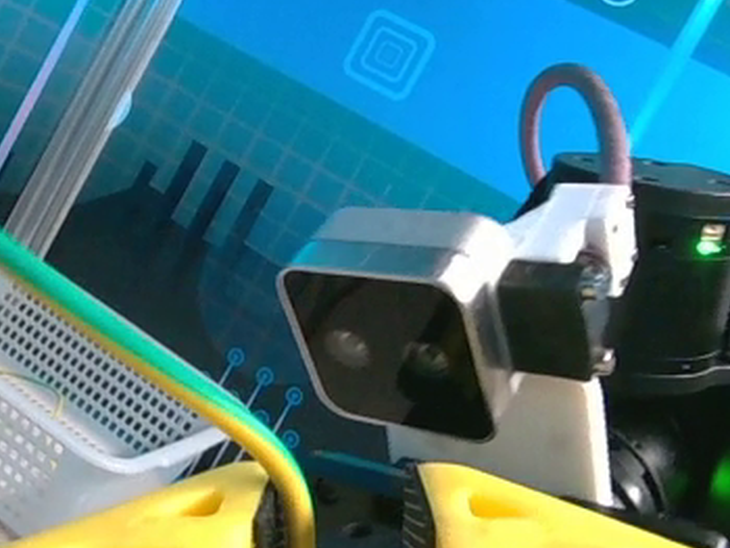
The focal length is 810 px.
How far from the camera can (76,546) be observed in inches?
2.83

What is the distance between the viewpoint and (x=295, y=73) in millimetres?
822

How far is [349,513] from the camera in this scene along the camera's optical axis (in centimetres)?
18.8

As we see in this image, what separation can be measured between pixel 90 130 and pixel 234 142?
16.1cm

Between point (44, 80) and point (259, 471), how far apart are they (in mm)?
798

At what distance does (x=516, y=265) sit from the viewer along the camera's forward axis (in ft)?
0.50

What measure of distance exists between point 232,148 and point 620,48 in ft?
1.30

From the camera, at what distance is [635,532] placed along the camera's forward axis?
76 mm

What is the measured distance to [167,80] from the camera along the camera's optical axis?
0.85 metres

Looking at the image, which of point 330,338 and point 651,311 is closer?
point 330,338

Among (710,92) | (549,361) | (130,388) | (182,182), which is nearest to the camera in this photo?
(549,361)

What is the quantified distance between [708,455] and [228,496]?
21.6 cm

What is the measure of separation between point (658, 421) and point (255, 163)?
2.097 feet

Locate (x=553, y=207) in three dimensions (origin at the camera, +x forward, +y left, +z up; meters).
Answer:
(0.168, -0.039, 0.014)

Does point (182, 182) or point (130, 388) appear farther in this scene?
point (182, 182)

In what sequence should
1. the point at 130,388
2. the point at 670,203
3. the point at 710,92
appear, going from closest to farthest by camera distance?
1. the point at 670,203
2. the point at 710,92
3. the point at 130,388

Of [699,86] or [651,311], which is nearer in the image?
[651,311]

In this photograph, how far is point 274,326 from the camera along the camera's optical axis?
0.83 metres

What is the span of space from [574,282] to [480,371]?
2.5 cm

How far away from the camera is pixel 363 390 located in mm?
174

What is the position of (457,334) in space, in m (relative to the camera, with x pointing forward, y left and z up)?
(0.152, -0.017, -0.011)

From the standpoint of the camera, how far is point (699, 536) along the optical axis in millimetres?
173

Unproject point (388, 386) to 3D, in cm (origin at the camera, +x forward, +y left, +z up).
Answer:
(16.9, -0.5, -2.3)
